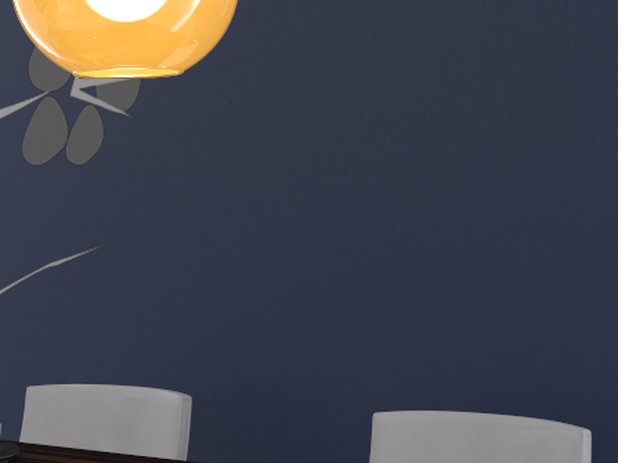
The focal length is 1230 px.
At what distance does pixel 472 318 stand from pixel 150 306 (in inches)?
40.9

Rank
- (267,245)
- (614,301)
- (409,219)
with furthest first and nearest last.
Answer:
1. (267,245)
2. (409,219)
3. (614,301)

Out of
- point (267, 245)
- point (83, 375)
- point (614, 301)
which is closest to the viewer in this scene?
point (614, 301)

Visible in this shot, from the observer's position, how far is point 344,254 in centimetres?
344

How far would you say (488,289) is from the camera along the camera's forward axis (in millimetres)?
3244

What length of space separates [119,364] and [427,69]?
1354 mm

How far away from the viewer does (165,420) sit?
3.25 m

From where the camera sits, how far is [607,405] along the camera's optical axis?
312 cm

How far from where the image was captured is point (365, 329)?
342 centimetres

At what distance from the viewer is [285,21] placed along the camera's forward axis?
11.5ft

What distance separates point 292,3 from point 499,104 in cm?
69

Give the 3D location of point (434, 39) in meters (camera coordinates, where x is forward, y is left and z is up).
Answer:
(3.28, -0.34, 0.51)

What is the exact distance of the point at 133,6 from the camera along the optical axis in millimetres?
1734

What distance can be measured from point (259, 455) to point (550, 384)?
2.97 ft

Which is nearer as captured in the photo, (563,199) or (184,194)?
(563,199)

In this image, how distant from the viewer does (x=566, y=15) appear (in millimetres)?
3108

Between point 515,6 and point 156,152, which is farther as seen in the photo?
point 156,152

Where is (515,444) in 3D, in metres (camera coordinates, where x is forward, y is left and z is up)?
(2.82, -0.46, -0.47)

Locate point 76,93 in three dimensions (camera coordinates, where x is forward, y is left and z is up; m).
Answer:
(3.87, 0.74, 0.44)

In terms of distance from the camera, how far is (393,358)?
3.39 meters

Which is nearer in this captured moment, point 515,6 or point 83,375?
point 515,6

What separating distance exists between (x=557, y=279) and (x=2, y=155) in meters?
1.90

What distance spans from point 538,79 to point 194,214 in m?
1.12
